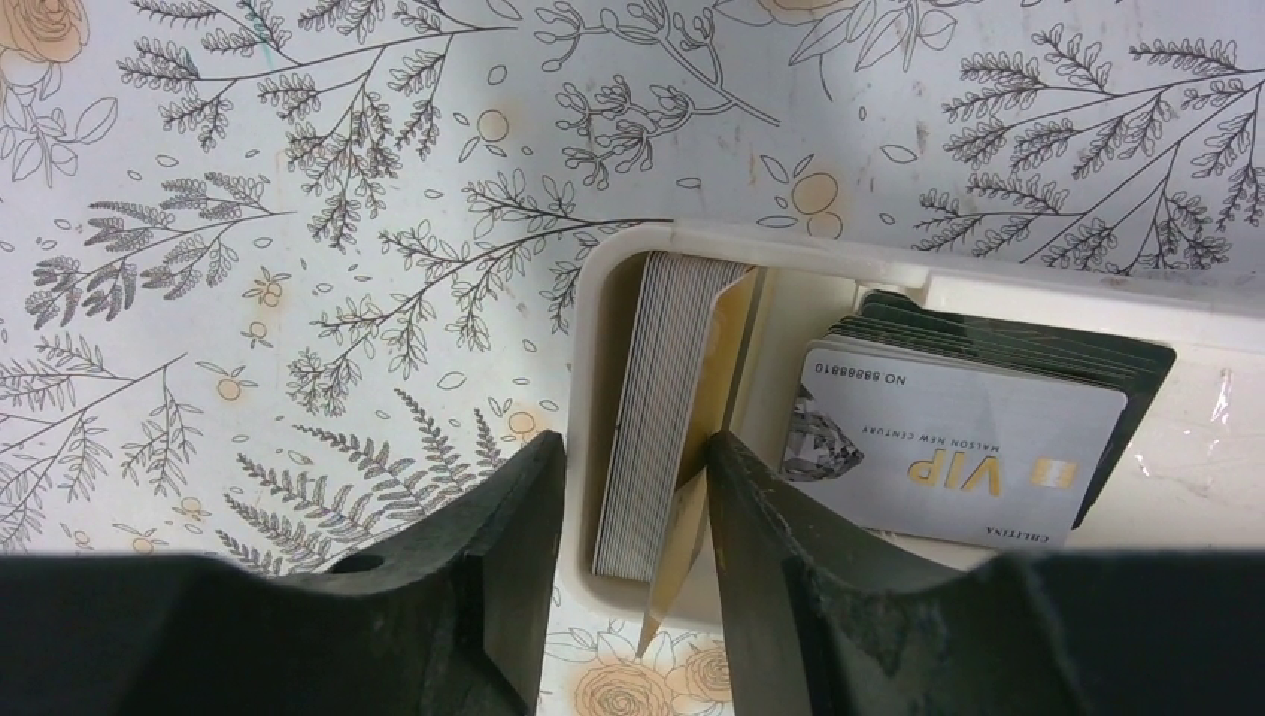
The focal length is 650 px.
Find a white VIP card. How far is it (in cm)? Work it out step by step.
Location: (946, 451)
Edges: (792, 419), (1090, 478)
Apparent span = sqrt((1090 - 792)**2 + (478 - 419)**2) = 304 px
True span ~ 8.6 cm
Depth = focal length * true span / apparent span = 650 * 8.6 / 304 = 18.4 cm
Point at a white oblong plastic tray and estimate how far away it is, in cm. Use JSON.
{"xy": [1183, 495], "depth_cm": 19.5}
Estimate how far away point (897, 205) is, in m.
0.180
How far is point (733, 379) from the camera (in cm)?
16.0
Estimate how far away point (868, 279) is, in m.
0.131
